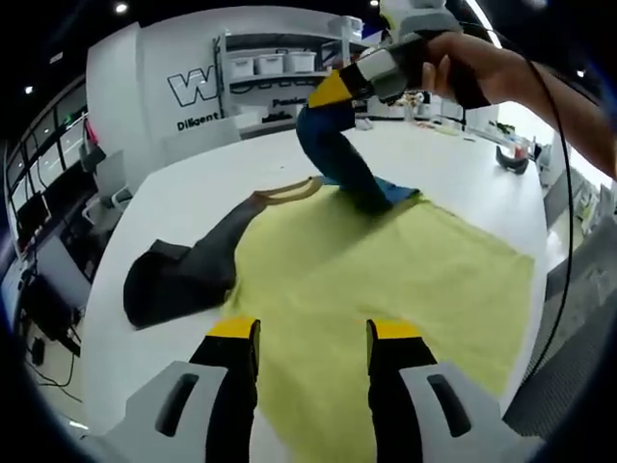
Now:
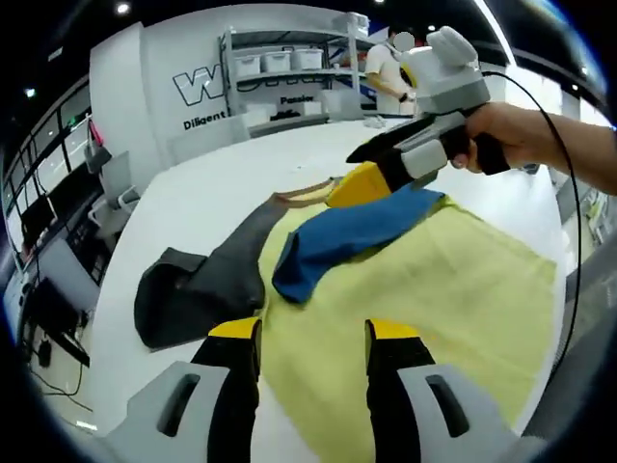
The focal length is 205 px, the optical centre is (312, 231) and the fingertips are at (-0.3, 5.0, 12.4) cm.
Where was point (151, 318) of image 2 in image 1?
[139, 301]
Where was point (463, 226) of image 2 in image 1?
[437, 221]
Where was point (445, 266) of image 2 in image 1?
[420, 261]
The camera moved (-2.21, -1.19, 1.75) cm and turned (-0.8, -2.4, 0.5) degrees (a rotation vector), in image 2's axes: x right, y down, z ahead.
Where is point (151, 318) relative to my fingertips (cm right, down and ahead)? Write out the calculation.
In image 1: (139, 301)
Lens distortion: too large to triangulate
Depth by eye ~ 14.8 cm
Right of the camera ~ -16.7 cm
Down from the camera ~ 9.1 cm
Offset = (right, down, depth) - fingertips = (-16.7, 9.1, 14.8) - (-0.3, 5.0, 12.4) = (-16.4, 4.1, 2.4) cm
Between the fingers? no
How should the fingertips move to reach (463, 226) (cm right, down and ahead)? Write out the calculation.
In image 1: (437, 221)
Lens distortion: too large to triangulate
Depth by eye ~ 23.8 cm
Right of the camera ~ 21.8 cm
Down from the camera ~ -0.7 cm
Offset = (right, down, depth) - fingertips = (21.8, -0.7, 23.8) - (-0.3, 5.0, 12.4) = (22.1, -5.7, 11.4) cm
Between the fingers? no
